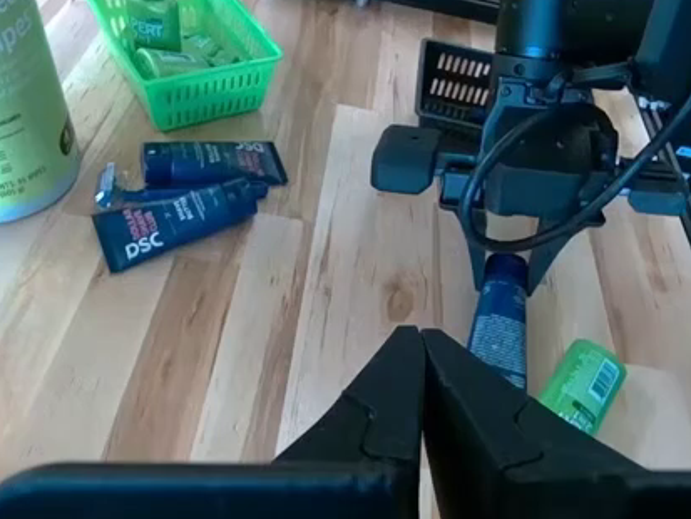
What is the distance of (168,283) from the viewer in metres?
0.350

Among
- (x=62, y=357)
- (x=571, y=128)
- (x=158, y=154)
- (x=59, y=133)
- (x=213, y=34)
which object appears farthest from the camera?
(x=213, y=34)

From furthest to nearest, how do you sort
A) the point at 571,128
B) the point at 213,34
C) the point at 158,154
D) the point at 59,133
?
the point at 213,34 → the point at 158,154 → the point at 59,133 → the point at 571,128

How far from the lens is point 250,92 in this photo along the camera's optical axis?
17.51 inches

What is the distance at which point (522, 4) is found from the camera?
27.5cm

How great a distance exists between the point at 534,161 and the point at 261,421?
0.668 ft

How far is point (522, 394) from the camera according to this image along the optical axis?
0.074 m

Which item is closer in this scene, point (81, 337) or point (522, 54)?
point (522, 54)

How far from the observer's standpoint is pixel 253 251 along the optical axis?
377 mm

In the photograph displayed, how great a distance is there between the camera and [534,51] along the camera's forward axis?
0.914 feet

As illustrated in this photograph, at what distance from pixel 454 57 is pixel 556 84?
0.728 ft

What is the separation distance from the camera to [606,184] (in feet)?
0.923

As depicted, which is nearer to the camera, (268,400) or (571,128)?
(571,128)

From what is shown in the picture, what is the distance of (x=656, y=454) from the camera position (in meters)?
0.326

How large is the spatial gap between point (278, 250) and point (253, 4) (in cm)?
32.6

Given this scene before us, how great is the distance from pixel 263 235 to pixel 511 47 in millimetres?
201

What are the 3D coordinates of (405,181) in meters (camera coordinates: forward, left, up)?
(0.331, -0.037, 0.047)

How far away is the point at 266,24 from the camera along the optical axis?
55.1 cm

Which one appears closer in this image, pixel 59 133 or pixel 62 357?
pixel 62 357

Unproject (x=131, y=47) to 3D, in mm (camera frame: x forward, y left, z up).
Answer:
(461, 178, 177)

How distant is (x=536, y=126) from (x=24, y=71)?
0.918 ft

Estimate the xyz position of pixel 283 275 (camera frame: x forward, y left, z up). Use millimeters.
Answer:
(368, 41, -11)

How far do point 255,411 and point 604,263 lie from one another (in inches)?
11.51
